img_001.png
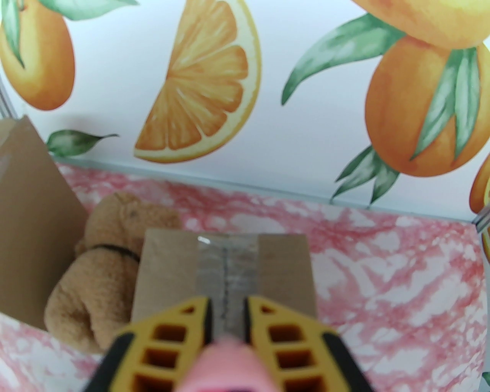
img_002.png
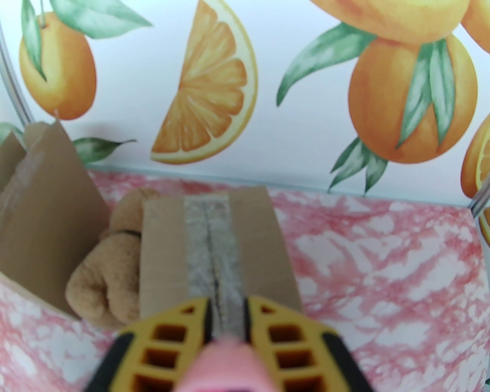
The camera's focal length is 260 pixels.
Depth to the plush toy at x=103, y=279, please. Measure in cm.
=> 25.8 centimeters
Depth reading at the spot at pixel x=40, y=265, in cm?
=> 25.7 centimeters
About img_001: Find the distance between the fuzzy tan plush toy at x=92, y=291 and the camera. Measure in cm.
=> 21.0 centimeters
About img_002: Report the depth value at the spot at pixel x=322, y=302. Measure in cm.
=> 32.6 centimeters
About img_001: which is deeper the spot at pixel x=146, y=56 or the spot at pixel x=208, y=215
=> the spot at pixel x=208, y=215
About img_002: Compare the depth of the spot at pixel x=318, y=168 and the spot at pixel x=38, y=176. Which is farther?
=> the spot at pixel x=318, y=168
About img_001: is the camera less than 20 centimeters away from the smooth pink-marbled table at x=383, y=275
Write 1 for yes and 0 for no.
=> 0
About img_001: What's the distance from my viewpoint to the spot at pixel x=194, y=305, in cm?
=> 7.9 centimeters
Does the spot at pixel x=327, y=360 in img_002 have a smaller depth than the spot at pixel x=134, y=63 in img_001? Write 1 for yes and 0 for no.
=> 1
